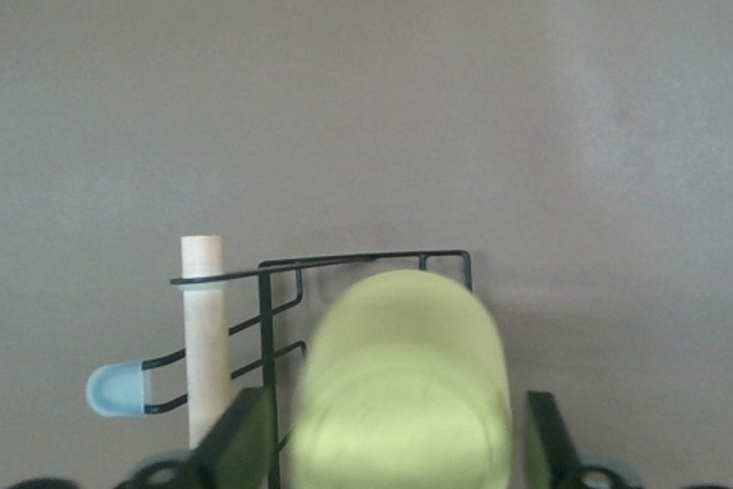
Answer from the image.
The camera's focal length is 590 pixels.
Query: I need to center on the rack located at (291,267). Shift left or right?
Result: left
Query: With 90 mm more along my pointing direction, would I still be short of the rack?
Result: Yep
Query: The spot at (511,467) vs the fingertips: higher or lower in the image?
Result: Lower
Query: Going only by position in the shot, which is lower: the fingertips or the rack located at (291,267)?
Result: The fingertips
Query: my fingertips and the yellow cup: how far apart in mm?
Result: 27
